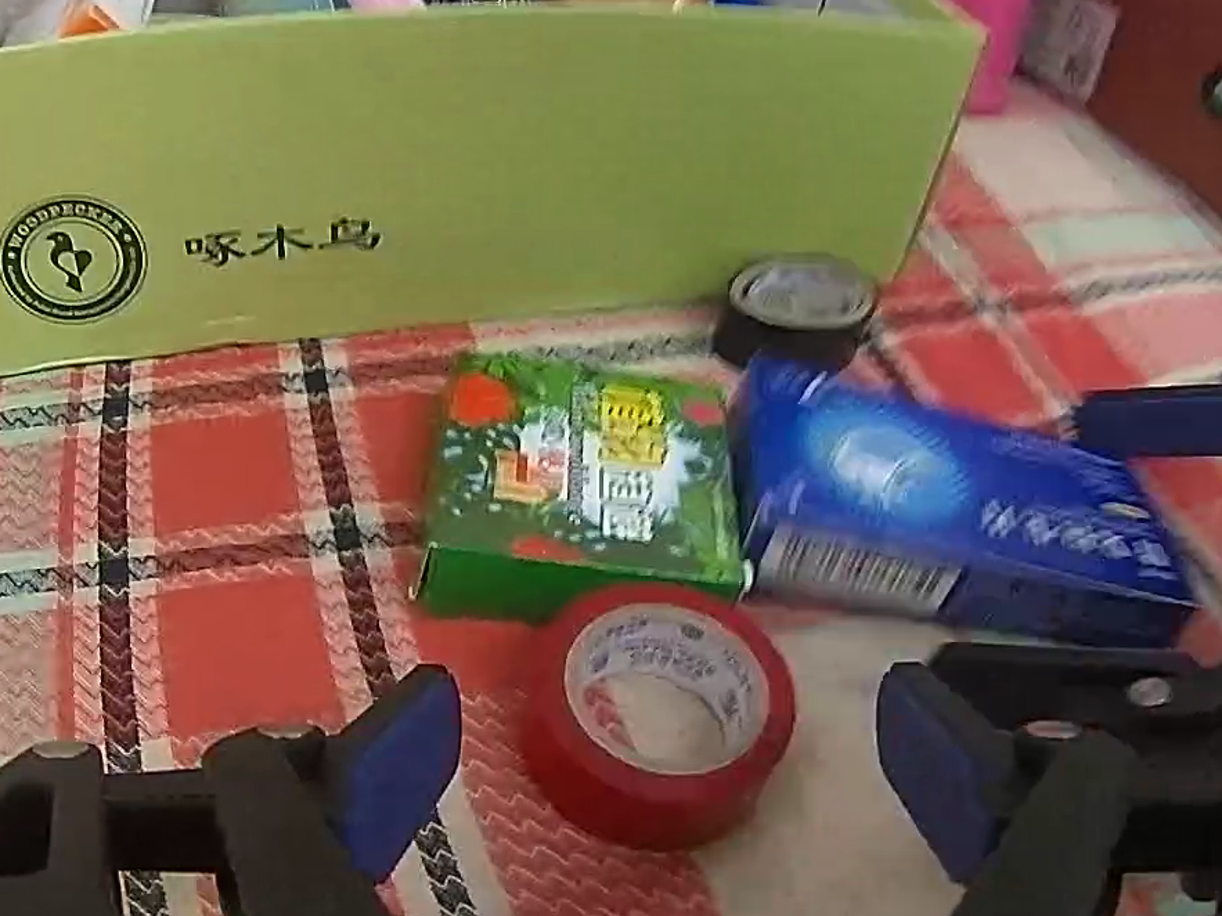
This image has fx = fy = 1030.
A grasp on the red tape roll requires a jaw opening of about 4.7 centimetres.
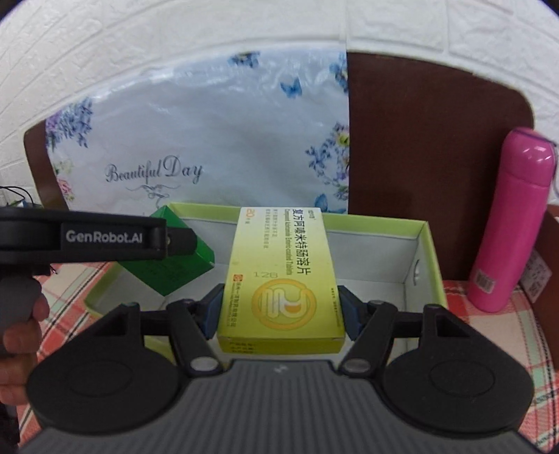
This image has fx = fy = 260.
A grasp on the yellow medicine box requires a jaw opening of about 5.8 centimetres.
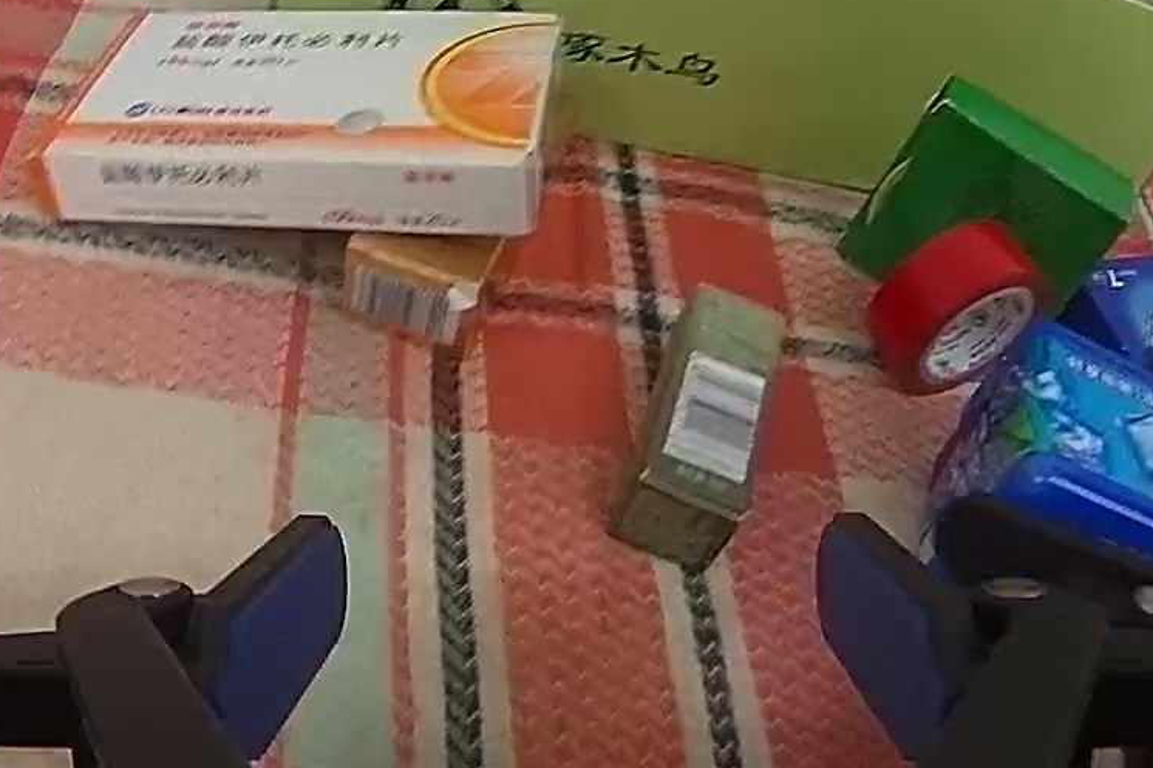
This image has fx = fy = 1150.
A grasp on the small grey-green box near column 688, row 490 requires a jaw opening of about 2.3 centimetres.
